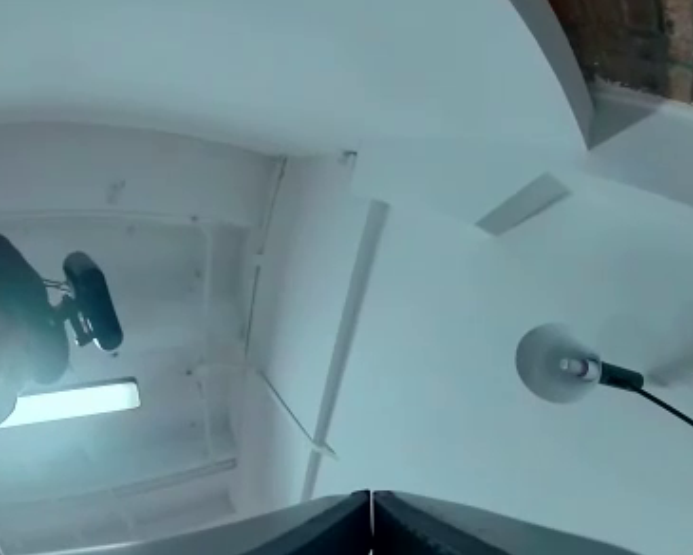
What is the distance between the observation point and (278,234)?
162.0cm

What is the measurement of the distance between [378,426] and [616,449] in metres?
0.802

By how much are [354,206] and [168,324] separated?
149.0 cm

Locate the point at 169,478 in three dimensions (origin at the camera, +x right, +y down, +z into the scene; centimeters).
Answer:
(-172.4, 174.8, 205.6)

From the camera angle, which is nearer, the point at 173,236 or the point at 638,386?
the point at 638,386

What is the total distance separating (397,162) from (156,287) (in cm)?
161.0

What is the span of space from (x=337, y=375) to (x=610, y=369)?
101.5 centimetres

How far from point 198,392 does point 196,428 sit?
16.40 inches

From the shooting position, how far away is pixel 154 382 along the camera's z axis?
1830mm

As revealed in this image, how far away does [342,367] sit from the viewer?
119.3 cm

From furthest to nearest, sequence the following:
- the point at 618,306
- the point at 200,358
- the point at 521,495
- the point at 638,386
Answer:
1. the point at 200,358
2. the point at 521,495
3. the point at 618,306
4. the point at 638,386

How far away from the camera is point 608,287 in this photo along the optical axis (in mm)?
491

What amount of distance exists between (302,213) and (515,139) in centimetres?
103.9

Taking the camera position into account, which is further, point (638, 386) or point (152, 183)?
point (152, 183)

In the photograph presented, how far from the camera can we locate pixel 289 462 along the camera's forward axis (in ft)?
4.779

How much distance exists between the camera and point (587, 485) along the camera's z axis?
42.2 centimetres

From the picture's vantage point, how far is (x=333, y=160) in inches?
49.64

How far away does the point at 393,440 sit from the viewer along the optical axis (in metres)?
0.930

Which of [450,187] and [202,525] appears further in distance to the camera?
[202,525]

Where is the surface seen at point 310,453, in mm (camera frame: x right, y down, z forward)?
(-203, 880, 1280)

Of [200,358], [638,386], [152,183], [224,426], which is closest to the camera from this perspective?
[638,386]

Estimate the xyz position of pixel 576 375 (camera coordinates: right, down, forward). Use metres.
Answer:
(0.400, 0.151, 0.389)

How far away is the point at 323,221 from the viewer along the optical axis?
50.38 inches
